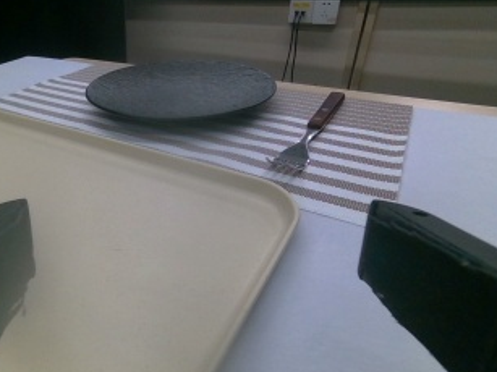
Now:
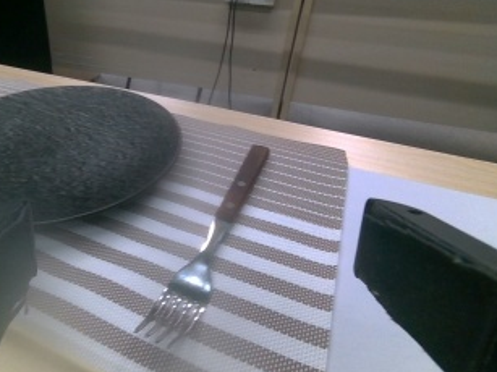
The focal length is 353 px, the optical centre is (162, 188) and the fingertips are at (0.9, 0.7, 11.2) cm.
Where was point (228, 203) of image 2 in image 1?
[316, 117]
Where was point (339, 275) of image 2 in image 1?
[406, 155]
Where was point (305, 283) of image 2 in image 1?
[380, 158]
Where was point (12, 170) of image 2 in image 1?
[152, 98]
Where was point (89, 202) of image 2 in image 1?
[215, 112]
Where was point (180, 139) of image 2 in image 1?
[275, 86]
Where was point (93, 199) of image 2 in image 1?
[216, 112]
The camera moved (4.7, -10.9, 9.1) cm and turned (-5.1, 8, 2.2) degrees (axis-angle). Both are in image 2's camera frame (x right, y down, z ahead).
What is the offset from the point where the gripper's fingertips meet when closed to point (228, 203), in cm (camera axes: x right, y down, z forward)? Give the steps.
Same point in image 1: (316, 117)
Lens distortion: small
With the camera's turn undone = (316, 117) rotated by (5.1, -8, -2.2) degrees = (260, 83)
Parallax in y = 83 - 203 = -120 px
Pixels from centre = 83 - 188 = -105 px
Depth = (focal length · move down - pixels from centre · move ahead) / parallax = (353 · (-10.9) - (-105) · 9.1) / (-120) = (-3847.7 - (-955.5)) / (-120) = -2892.2 / (-120) = 24.1 cm
Right of the camera = (x - centre x) · depth / focal length = (228 - 162) · 24.1 / 353 = 4.5 cm
Down from the camera = (y - centre y) · depth / focal length = (203 - 188) · 24.1 / 353 = 1.0 cm
Offset = (right, down, depth) - fingertips = (4.5, 1.0, 24.1) - (0.9, 0.7, 11.2) = (3.6, 0.3, 12.9) cm
Between the fingers? no
